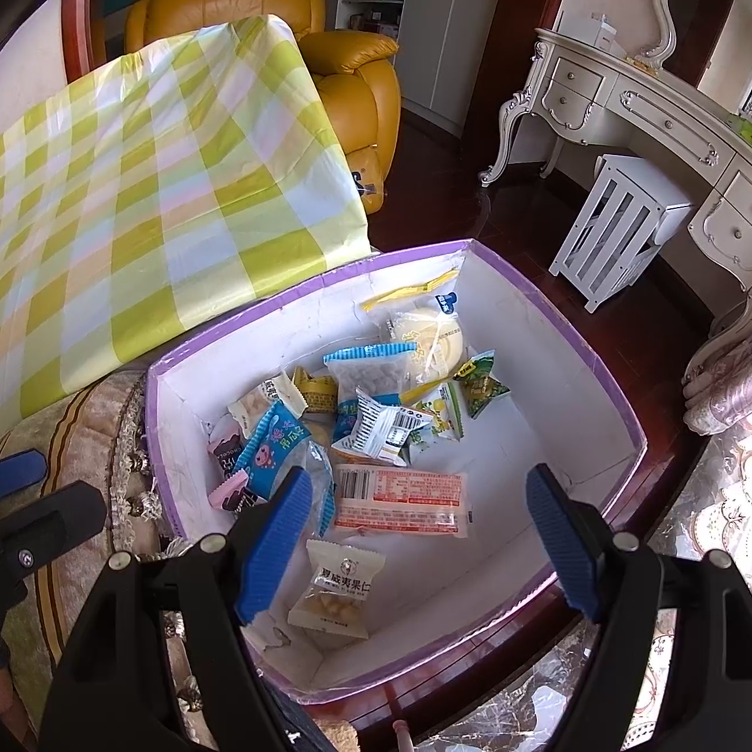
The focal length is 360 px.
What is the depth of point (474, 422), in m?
0.35
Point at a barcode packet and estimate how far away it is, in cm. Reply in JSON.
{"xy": [384, 428], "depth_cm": 25.5}
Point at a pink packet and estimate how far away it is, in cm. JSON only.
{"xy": [227, 492], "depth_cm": 23.4}
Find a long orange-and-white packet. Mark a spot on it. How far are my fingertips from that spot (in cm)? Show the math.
Where the fingertips would meet: pixel (422, 479), depth ≈ 12.9 cm
Long orange-and-white packet: pixel (402, 504), depth ≈ 25.5 cm
Forward = object depth - fingertip depth = 25.5 - 12.9 = 12.6 cm
Right of the fingertips ≈ -1.4 cm
Down from the fingertips ≈ 5.5 cm
Distance = sqrt(forward^2 + right^2 + down^2) = sqrt(12.6^2 + (-1.4)^2 + 5.5^2) = 13.8 cm
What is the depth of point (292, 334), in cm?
28.9
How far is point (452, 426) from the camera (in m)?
0.31
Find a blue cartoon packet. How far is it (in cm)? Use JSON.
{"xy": [272, 449], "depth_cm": 25.0}
